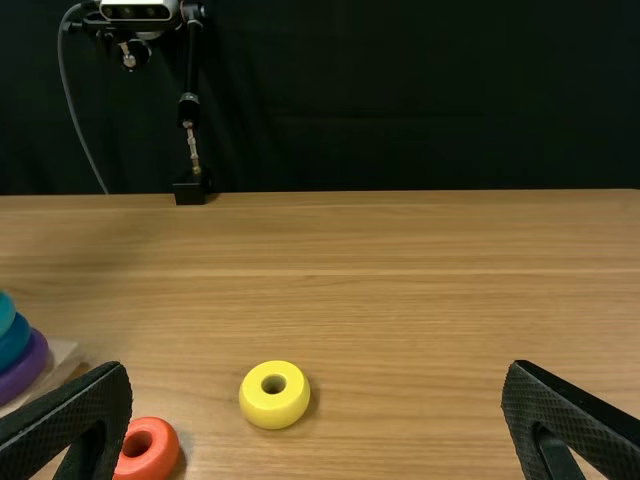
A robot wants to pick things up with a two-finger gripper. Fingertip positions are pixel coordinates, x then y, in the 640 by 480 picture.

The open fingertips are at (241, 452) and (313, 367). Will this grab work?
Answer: Yes

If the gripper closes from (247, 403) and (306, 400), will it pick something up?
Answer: No

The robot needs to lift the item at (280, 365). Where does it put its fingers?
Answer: [[226, 411], [325, 393]]

